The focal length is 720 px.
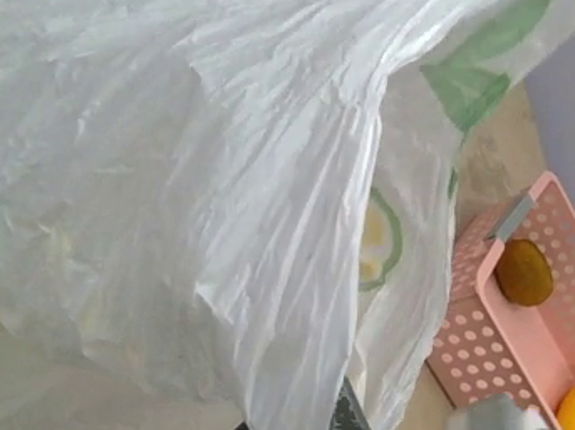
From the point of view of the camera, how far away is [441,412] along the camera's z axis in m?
0.56

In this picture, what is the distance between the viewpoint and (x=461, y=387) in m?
0.55

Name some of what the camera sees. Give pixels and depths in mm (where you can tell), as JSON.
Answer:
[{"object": "film", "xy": [52, 109]}, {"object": "basket", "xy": [572, 318], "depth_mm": 691}]

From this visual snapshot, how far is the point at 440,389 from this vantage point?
1.853 feet

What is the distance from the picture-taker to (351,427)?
0.11 meters

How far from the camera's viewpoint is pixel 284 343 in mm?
101
